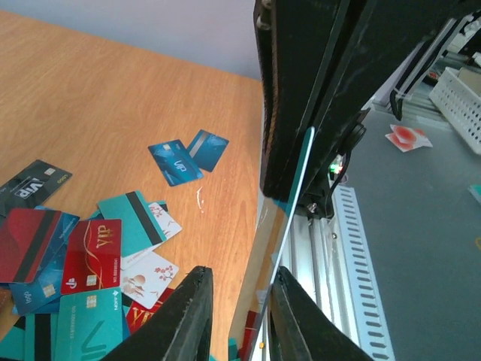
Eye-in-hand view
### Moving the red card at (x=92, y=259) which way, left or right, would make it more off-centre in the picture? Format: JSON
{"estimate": "left"}

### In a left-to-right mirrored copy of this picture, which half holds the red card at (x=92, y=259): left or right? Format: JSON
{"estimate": "right"}

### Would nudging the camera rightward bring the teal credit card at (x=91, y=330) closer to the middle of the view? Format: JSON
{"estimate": "no"}

